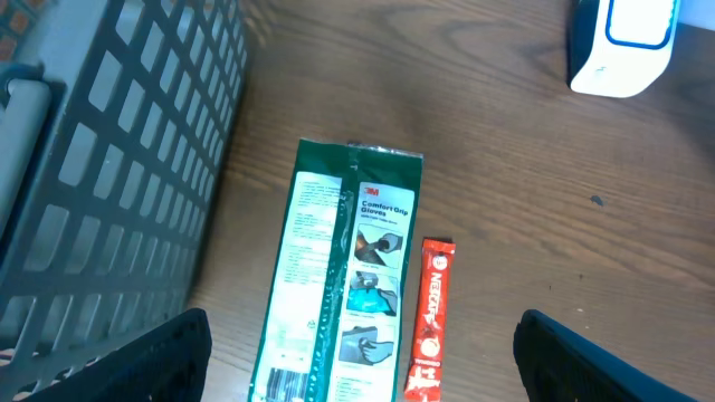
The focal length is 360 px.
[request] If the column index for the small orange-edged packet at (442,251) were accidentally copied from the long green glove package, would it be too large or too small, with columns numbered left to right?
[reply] too small
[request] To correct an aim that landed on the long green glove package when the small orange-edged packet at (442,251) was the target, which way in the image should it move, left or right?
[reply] right
